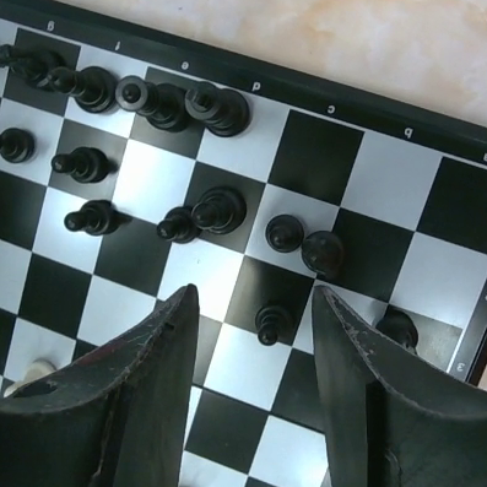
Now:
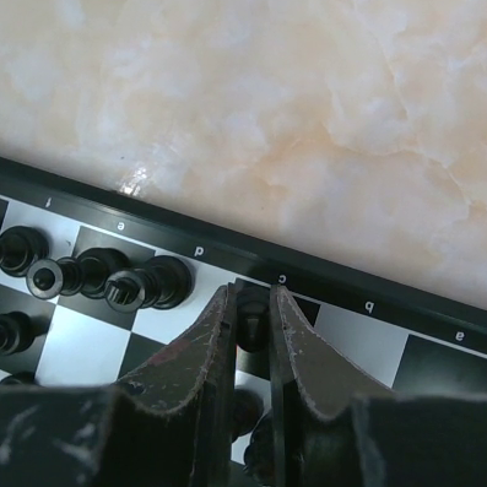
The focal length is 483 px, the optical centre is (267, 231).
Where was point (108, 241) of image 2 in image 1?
[174, 79]
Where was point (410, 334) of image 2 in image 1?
[443, 156]
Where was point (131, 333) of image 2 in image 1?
[196, 161]
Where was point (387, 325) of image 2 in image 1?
[423, 149]
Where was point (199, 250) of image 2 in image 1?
[256, 85]
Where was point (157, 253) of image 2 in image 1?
[220, 87]
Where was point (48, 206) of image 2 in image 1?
[117, 49]
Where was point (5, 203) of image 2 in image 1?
[77, 47]
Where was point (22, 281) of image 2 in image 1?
[97, 116]
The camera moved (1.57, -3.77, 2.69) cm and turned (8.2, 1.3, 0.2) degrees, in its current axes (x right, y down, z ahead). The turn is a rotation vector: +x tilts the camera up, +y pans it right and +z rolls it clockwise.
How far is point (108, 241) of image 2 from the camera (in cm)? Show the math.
Same point in image 1: (174, 79)
Lens distortion: small
With the camera's turn undone = (174, 79) rotated by (-8.2, -1.3, -0.2) degrees = (165, 152)
Parallax in y = 152 − 241 = -89 px
Pixels from centre = 152 − 231 = -79 px
Depth = (focal length × move down − pixels from centre × move ahead) ÷ parallax = (483 × (-3.77) − (-79) × 2.69) ÷ (-89) = (-1820.91 − (-212.51)) ÷ (-89) = -1608.4 ÷ (-89) = 18.1 cm
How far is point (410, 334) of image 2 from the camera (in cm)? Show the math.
Same point in image 1: (443, 156)
Lens distortion: small
With the camera's turn undone = (443, 156) rotated by (-8.2, -1.3, -0.2) degrees = (429, 225)
Parallax in y = 225 − 334 = -109 px
Pixels from centre = 225 − 231 = -6 px
Depth = (focal length × move down − pixels from centre × move ahead) ÷ parallax = (483 × (-3.77) − (-6) × 2.69) ÷ (-109) = (-1820.91 − (-16.14)) ÷ (-109) = -1804.77 ÷ (-109) = 16.6 cm
